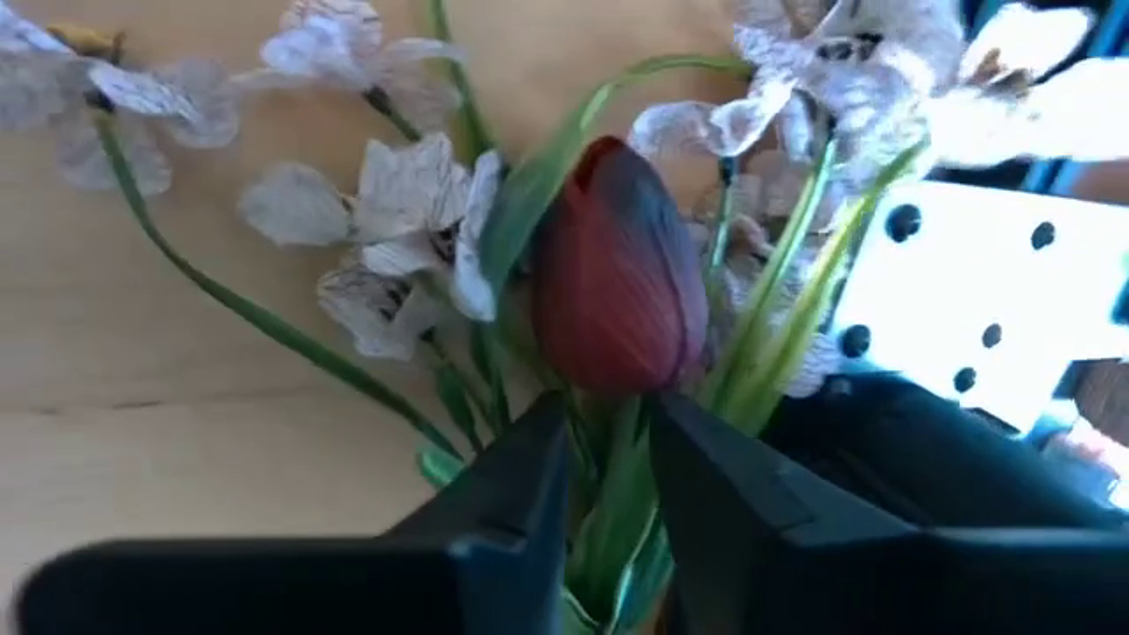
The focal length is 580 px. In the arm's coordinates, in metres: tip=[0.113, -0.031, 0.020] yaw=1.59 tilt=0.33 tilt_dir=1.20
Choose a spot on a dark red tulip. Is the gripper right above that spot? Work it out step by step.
Dark red tulip: pixel (607, 265)
Going straight down, the gripper lands at: (617, 410)
Error right in the image ≈ -0.002 m
Error up in the image ≈ 0.028 m
Image right, in the arm's axes = (cos(yaw), sin(yaw)) = (cos(1.59), sin(1.59)) = (-0.019, 1.000)
Image up, in the arm's axes = (-sin(yaw), cos(yaw)) = (-1.000, -0.019)
Move = error right × image right + error up × image up = -0.002 × (-0.019, 1.000) + 0.028 × (-1.000, -0.019) = (-0.028, -0.003) m
New position = tip + move = (0.113, -0.031) + (-0.028, -0.003) = (0.085, -0.034) m
Length of the move = √((-0.028)² + (-0.003)²) = 0.028 m
Lined up (within 0.02 m)? 0.028 ≥ 0.02, so no
